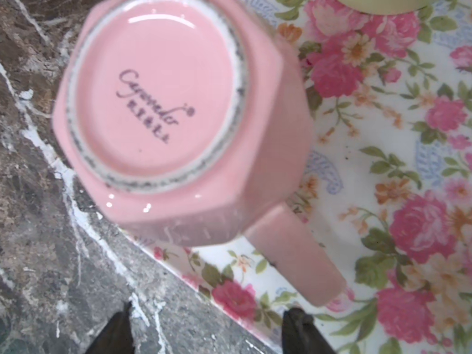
1. L/R offset to the floral tray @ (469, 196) from the tips?
[a] left: 5.0 inches
[b] right: 5.0 inches
b
2. For alignment with the mug @ (183, 121), how should the TCP move sideways and vertically in the tool frame?
[a] left: 0.2 inches / up: 2.4 inches
[b] left: 0.2 inches / down: 2.4 inches
a
3. Up or down from the gripper's aim in the wrist cam: how far to the floral tray?
up: 0.1 inches
4. Would the floral tray remain out ahead of the end effector after it moves 6 inches forward?
[a] No
[b] Yes
a
